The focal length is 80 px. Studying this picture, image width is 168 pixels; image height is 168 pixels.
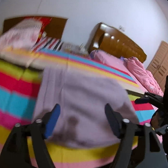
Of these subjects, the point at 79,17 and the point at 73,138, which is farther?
the point at 79,17

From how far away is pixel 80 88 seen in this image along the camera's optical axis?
0.202 m

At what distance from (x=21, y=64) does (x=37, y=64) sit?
0.084 meters

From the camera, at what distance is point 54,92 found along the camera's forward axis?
17.4 centimetres

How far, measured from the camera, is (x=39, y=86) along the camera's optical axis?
0.235 metres

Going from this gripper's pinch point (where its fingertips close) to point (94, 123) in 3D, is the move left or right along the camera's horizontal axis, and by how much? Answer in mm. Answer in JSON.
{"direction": "right", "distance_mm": 25}

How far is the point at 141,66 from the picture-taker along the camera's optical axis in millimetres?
1198

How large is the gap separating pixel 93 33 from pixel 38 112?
5.811 feet

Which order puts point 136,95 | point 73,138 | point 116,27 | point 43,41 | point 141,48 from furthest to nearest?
point 141,48 > point 116,27 > point 43,41 > point 136,95 > point 73,138

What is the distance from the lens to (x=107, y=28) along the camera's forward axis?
133.0 centimetres

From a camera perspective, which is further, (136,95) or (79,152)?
(136,95)

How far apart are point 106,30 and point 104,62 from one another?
2.775 ft

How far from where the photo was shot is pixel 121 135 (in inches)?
2.31

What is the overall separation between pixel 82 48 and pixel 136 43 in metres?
1.630

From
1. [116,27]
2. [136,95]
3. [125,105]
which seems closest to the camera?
[125,105]

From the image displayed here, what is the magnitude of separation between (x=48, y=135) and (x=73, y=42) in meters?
1.746

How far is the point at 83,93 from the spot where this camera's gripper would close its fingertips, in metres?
0.067

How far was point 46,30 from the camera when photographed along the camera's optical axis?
3.843 ft

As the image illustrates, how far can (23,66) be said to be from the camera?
265 mm

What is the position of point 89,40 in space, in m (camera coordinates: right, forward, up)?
(0.116, 1.554, 0.948)

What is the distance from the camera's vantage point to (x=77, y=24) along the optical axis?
4.150 feet

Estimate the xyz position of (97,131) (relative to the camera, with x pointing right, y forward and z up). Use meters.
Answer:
(0.030, 0.148, -0.100)

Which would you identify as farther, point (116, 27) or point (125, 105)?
point (116, 27)

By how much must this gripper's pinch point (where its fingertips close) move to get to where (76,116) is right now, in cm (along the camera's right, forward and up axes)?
(-1.2, 2.4, -2.9)

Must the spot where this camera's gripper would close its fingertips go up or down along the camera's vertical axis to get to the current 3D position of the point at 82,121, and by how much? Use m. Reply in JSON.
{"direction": "down", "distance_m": 0.039}

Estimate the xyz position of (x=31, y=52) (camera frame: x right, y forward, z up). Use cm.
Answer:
(-29.9, 36.4, 18.1)

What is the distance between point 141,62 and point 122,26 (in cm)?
133.3
